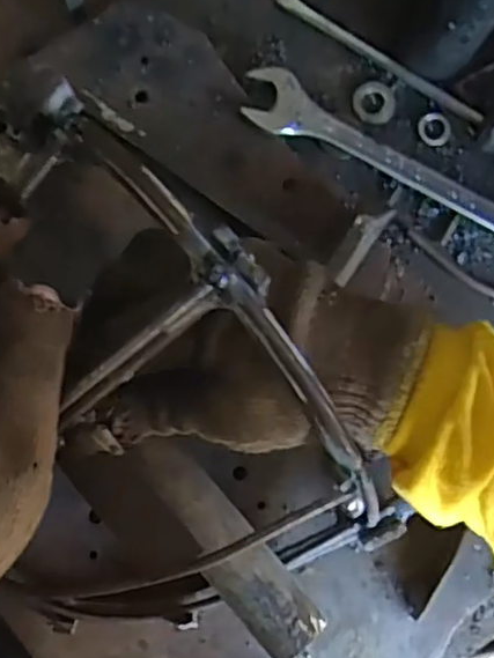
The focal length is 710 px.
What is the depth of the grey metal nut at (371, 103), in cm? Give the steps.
Edge pixels: (351, 103), (396, 103)
Actual size ≈ 2.7 cm
Size in the image = 396 − 351 = 45 px
Distance from the camera = focal length × actual size ÷ size in the image = 710 × 2.7 ÷ 45 = 42.6 cm
